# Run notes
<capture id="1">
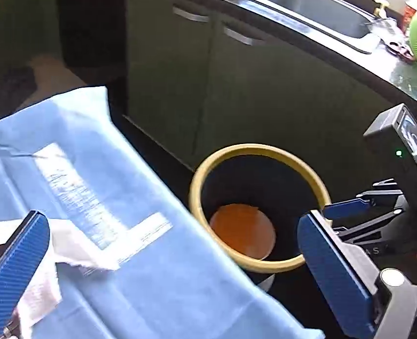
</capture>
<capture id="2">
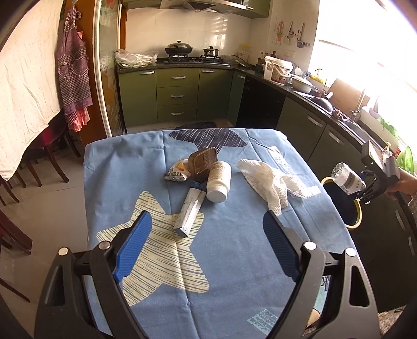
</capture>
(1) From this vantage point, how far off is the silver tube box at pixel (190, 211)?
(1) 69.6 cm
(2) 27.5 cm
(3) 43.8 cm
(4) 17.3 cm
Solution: 2
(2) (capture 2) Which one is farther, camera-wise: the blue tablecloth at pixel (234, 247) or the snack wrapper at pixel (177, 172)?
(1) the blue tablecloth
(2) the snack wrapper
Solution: 2
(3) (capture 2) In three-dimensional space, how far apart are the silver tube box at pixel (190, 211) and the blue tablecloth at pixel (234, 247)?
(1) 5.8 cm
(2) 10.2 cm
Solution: 2
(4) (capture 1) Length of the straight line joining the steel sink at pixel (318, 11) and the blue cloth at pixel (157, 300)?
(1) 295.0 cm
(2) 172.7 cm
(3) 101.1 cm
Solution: 3
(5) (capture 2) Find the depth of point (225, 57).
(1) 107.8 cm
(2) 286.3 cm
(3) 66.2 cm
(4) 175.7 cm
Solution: 4
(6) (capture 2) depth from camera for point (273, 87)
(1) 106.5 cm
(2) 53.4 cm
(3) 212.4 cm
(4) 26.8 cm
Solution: 1
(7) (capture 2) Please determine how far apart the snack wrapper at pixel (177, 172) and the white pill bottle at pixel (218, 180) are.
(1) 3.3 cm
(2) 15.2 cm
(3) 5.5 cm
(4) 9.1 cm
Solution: 4
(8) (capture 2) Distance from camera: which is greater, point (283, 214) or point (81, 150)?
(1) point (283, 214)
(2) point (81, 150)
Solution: 2
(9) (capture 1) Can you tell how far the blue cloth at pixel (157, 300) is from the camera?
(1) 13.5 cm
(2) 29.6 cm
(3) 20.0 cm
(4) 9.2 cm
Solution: 2
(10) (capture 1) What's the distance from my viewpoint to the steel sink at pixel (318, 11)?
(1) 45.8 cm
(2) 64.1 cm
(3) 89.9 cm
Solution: 3
